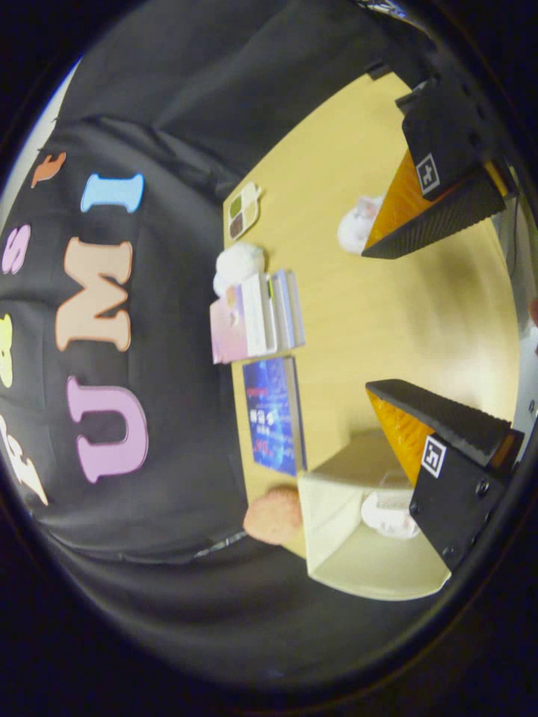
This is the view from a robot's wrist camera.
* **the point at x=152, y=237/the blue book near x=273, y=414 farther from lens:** point at x=152, y=237
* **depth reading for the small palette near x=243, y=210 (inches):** 24.2
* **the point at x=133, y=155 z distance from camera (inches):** 21.4
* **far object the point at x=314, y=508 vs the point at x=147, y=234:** point at x=147, y=234
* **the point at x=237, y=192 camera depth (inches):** 26.0
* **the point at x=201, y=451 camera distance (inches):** 29.1
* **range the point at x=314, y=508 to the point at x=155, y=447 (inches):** 23.3
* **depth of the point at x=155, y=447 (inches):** 25.3
